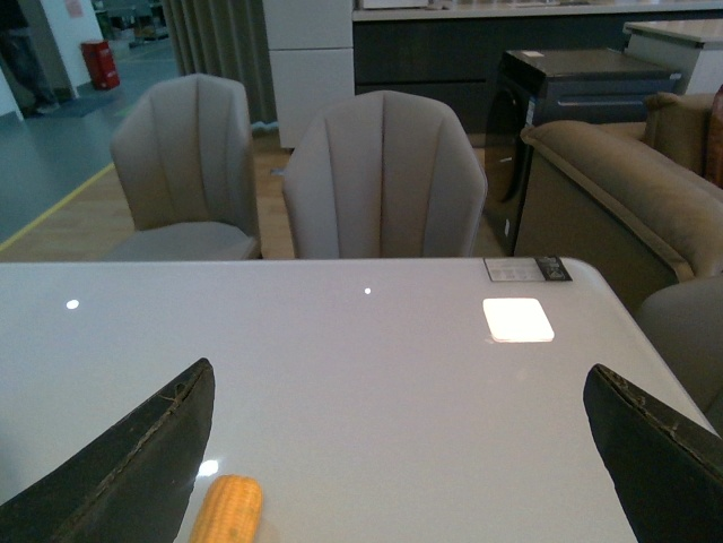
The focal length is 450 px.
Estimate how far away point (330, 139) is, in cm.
100.7
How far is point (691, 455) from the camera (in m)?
0.071
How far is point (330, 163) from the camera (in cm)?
101.1
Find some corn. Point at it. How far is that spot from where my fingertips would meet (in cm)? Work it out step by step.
Where the fingertips would meet: pixel (397, 378), depth ≈ 10.0 cm
Corn: pixel (227, 509), depth ≈ 38.2 cm
Forward = object depth − fingertip depth = 38.2 − 10.0 = 28.2 cm
Right of the fingertips ≈ -12.3 cm
Down from the fingertips ≈ 17.7 cm
Distance = √(forward² + right² + down²) = √(28.2² + (-12.3)² + 17.7²) = 35.5 cm
